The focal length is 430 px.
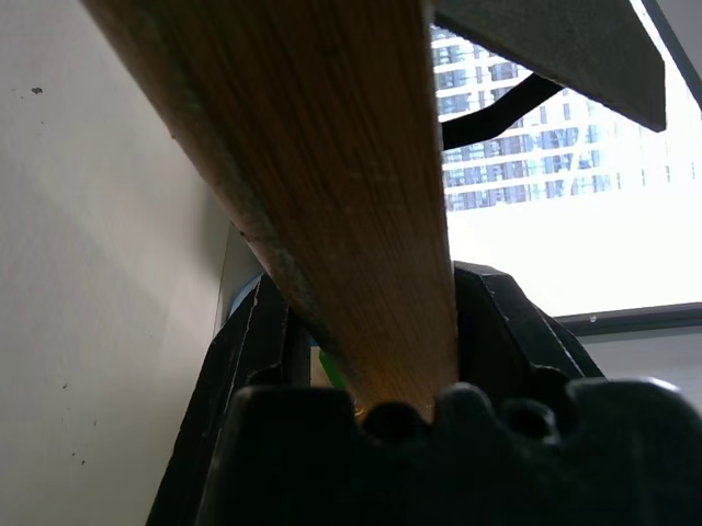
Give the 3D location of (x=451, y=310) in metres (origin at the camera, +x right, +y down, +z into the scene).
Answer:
(0.018, 0.008, 0.073)

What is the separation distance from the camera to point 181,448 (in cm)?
6.1

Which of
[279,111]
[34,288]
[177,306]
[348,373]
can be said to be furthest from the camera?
[177,306]

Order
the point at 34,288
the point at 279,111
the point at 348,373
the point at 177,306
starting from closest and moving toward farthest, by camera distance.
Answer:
the point at 279,111, the point at 348,373, the point at 34,288, the point at 177,306

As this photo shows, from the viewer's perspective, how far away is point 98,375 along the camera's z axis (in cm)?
19.9

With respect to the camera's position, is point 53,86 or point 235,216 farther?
point 53,86

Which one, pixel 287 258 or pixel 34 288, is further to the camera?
pixel 34 288

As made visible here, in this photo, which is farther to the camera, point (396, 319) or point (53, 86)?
point (53, 86)

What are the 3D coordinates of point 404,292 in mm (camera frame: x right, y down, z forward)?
(9, 4, 66)

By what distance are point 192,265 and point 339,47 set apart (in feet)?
0.993

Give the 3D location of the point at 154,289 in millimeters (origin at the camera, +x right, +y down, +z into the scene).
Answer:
(-118, 17, 266)

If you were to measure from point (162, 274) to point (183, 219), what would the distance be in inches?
2.49

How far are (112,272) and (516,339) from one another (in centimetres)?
22.0

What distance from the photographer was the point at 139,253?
0.258 m

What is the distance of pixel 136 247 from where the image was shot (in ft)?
0.843

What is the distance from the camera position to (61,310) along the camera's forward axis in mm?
186

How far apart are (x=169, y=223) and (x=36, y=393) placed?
0.527 feet

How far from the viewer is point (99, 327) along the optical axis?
0.207 m

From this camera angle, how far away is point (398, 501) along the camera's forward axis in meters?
0.047

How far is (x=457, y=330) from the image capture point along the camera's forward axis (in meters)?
0.081

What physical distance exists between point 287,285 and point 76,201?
0.645 feet

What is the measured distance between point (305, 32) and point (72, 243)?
198 millimetres

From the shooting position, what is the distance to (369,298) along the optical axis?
6.6 centimetres
